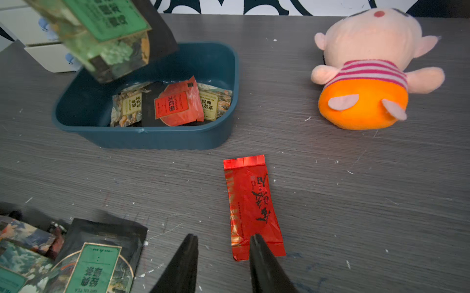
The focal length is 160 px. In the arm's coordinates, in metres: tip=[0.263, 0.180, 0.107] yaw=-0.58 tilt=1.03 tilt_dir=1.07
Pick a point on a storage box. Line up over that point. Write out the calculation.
Storage box: pixel (157, 139)
Where the gripper would land: (238, 249)
Gap right in the image: about -0.095 m
Gap up in the image: about 0.107 m
Image right, in the arm's axes = (cos(yaw), sin(yaw)) = (cos(-0.58), sin(-0.58)) = (0.836, -0.548)
Image up, in the arm's axes = (-sin(yaw), cos(yaw)) = (0.548, 0.836)
Move = gap right * image right + gap up * image up = -0.095 * (0.836, -0.548) + 0.107 * (0.548, 0.836) = (-0.021, 0.142) m
New position = tip + move = (0.263, 0.180) + (-0.021, 0.142) = (0.242, 0.322) m
Length of the move = sqrt((-0.021)^2 + 0.142^2) = 0.144 m
Lined up before the move (within 0.02 m)? 0.144 >= 0.02, so no
